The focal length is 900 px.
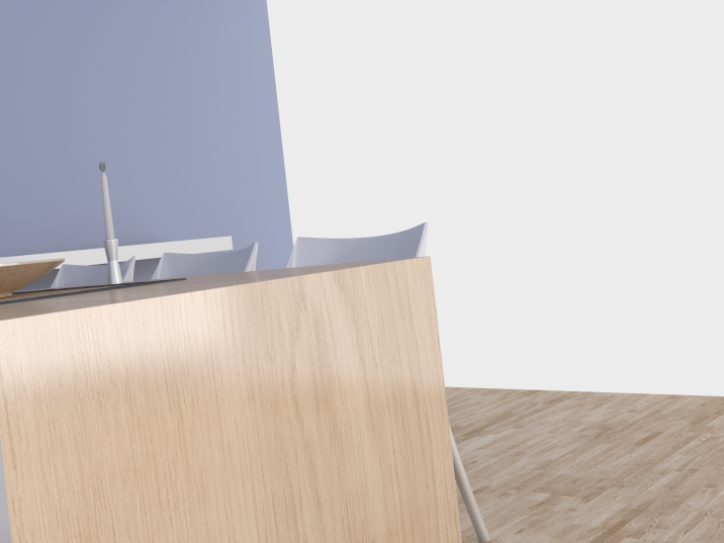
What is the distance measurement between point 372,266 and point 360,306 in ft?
0.29

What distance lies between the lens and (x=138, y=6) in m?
4.23

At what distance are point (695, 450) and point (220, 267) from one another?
1580 mm

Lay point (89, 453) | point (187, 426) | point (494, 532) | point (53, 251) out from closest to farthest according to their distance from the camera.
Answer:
point (89, 453)
point (187, 426)
point (494, 532)
point (53, 251)

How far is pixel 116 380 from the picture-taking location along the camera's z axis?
4.21 ft

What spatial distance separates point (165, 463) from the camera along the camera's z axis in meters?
1.34

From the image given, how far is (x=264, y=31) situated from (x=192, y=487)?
3903mm

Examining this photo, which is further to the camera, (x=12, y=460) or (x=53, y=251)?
(x=53, y=251)

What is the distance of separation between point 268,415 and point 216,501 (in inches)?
6.7

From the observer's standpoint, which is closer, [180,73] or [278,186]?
[180,73]

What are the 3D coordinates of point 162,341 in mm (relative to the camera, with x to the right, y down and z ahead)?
(-303, 106, 1349)

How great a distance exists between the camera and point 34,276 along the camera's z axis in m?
2.17

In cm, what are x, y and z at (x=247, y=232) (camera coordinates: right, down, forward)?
(-61, -21, 471)

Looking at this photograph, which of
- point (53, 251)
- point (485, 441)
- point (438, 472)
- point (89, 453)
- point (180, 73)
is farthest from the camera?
point (180, 73)

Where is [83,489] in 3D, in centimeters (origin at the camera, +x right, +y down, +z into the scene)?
(-38, 30, 123)

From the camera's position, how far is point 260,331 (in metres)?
1.51

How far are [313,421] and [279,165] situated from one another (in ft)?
11.4

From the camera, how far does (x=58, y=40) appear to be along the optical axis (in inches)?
153

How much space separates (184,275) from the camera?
281 cm

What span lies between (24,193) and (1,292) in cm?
170

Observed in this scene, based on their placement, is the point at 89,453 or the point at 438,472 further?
the point at 438,472

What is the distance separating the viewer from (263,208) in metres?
4.81

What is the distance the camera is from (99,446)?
125 centimetres
